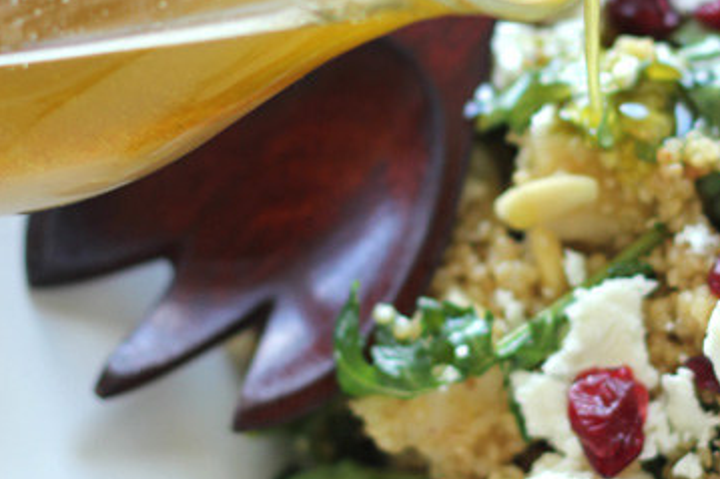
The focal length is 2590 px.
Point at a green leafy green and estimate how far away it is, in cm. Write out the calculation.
Pixel: (456, 337)
Opposite edges: (339, 373), (644, 269)
Size in the image = √((644 − 339)² + (373 − 269)²) = 322 px
Real size ≈ 4.6 cm
Distance from the camera = focal length × real size / size in the image = 2590 × 4.6 / 322 = 37.0 cm
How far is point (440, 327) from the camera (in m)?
0.375
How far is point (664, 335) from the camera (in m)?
0.374
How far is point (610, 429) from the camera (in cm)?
35.8
